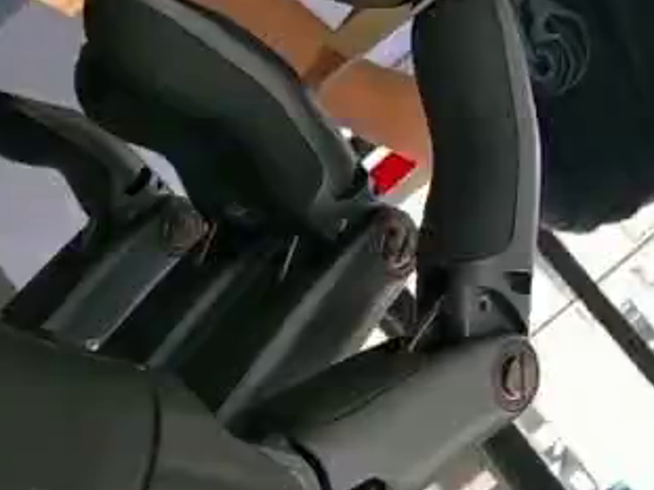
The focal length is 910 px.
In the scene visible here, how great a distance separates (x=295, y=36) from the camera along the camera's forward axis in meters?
0.69

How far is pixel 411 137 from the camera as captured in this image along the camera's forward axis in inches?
29.56

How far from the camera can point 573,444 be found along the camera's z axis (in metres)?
2.71

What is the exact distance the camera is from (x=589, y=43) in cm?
80.1
